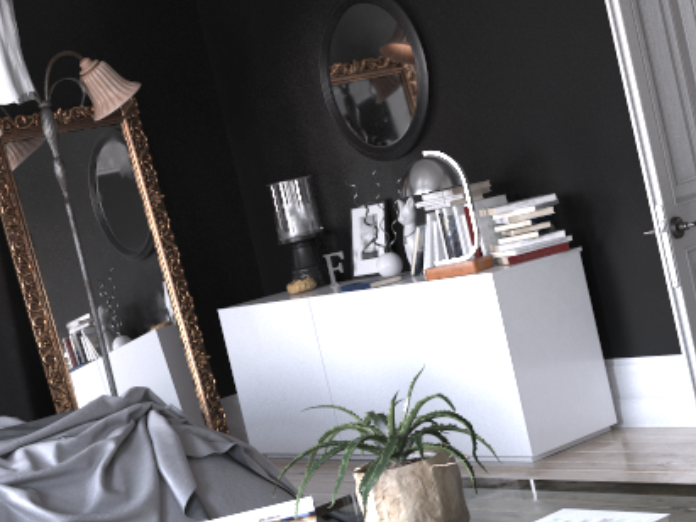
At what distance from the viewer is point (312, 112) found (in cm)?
855

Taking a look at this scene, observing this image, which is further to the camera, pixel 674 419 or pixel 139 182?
pixel 139 182

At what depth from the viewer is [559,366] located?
6770mm

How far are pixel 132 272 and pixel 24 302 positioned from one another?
0.67m

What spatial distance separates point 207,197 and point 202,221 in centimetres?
15

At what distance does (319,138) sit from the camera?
8548mm

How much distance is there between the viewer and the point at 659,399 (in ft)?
22.3

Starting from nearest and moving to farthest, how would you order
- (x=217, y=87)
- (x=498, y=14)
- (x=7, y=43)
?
(x=7, y=43)
(x=498, y=14)
(x=217, y=87)

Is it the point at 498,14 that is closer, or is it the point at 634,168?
the point at 634,168

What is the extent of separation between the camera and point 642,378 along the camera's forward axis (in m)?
6.87

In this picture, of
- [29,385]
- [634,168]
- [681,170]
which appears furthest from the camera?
[29,385]

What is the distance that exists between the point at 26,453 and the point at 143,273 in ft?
10.1

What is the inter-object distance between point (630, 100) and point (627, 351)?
2016 millimetres

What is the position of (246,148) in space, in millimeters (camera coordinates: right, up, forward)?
(-612, 684, 9181)

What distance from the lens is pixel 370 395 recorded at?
7.53m

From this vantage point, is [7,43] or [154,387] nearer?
[7,43]

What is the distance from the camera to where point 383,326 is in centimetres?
732

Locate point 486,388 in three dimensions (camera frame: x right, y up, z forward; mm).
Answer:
(631, -580, 6786)

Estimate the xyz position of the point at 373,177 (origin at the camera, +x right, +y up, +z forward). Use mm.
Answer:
(134, 434, 7788)

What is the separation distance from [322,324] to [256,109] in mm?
1809

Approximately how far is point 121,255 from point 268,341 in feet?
3.67

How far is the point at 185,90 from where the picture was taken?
361 inches

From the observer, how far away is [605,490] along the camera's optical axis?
3.45 m
